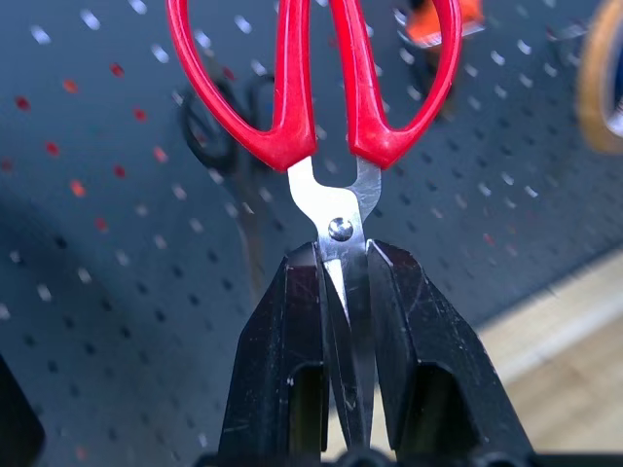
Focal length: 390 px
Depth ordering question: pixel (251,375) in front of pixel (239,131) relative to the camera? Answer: Yes.
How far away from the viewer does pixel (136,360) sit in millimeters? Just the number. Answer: 265
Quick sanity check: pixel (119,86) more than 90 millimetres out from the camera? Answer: Yes.
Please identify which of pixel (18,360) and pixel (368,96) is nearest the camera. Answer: pixel (368,96)
